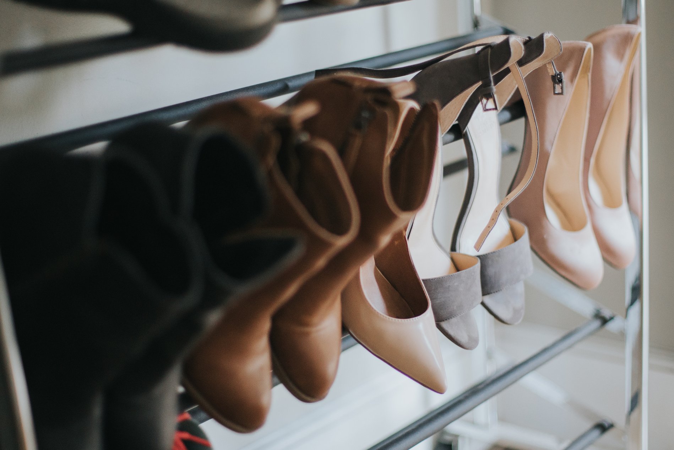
The direct distance between the surface at (67, 323) and the brown leather ankle boot @ (294, 209) works out to 12.8 cm.
Of the pair the brown leather ankle boot @ (294, 209) and the nude pump insole @ (569, 162), the one farther out is the nude pump insole.
Looking at the surface at (422, 89) and the surface at (130, 64), the one further back is the surface at (130, 64).
The surface at (620, 84) and the surface at (67, 323) differ in depth, and the closer of them is the surface at (67, 323).
A straight line from the surface at (620, 84) to the nude pump insole @ (569, 162) would be 9.7 cm long.
